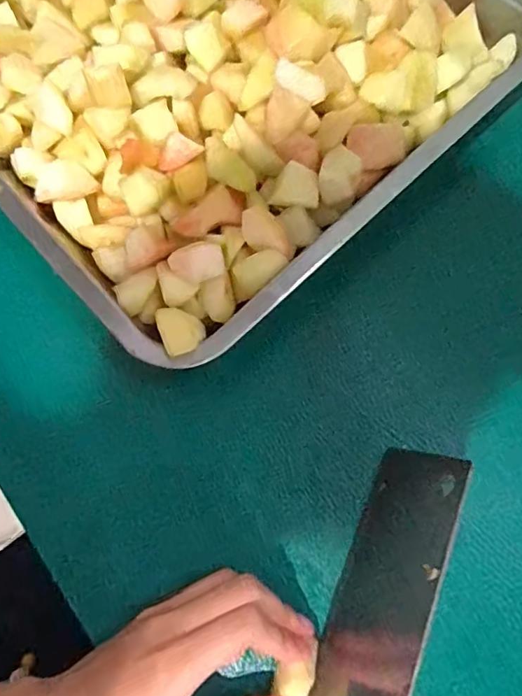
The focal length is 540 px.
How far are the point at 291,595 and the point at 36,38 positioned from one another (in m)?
0.375

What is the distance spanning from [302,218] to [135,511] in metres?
0.202

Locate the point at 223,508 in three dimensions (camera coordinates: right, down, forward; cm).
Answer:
(-2.2, 9.5, 33.0)

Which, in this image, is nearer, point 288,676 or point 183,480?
point 288,676

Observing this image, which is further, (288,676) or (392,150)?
(392,150)

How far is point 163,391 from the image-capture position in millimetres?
345

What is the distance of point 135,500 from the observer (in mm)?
332

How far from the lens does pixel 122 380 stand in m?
0.342

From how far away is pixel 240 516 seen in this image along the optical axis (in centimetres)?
32.8

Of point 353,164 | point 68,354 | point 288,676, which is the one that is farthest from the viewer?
point 68,354

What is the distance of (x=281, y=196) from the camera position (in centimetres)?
31.6

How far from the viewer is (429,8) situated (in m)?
0.338

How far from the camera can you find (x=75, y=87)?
339 millimetres

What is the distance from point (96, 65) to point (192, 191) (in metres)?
0.093

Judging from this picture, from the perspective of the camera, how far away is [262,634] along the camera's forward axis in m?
0.262

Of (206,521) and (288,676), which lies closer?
(288,676)

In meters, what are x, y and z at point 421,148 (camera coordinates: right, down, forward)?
(0.097, -0.121, 0.318)

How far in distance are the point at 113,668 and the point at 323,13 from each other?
0.365m

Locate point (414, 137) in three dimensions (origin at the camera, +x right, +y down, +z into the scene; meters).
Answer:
(0.094, -0.130, 0.322)

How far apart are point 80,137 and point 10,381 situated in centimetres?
16.0

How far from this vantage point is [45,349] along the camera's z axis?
0.341 metres

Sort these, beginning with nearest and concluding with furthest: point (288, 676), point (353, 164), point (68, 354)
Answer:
point (288, 676) < point (353, 164) < point (68, 354)

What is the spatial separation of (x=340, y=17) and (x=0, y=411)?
12.56 inches
